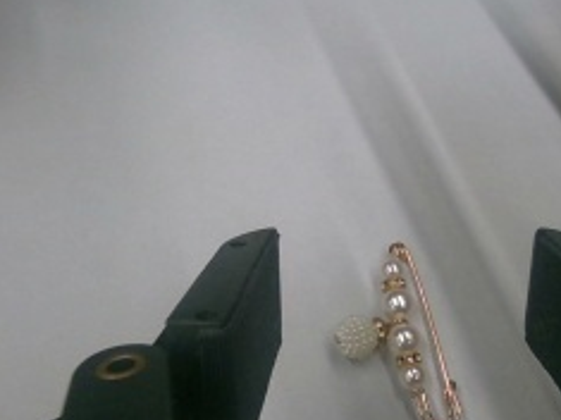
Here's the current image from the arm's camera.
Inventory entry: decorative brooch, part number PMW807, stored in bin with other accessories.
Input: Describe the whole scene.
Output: Two dark gripper fingers reach in from the lower part of the view over a plain pale grey surface. Between them lies a rose-gold pin decorated with pearl-like beads and a round beaded charm. The surface has soft ridges or folds running diagonally on the right.
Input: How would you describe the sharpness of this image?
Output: The image is rather soft and grainy, without crisp fine detail.
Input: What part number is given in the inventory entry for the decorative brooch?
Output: The part number given is PMW807.
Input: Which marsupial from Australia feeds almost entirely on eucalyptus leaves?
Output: The koala feeds almost entirely on eucalyptus leaves.
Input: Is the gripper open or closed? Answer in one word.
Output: Open
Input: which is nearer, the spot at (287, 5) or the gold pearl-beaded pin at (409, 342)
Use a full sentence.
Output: Of the two, the spot at (287, 5) and the gold pearl-beaded pin at (409, 342), the one nearest the camera is the gold pearl-beaded pin at (409, 342).
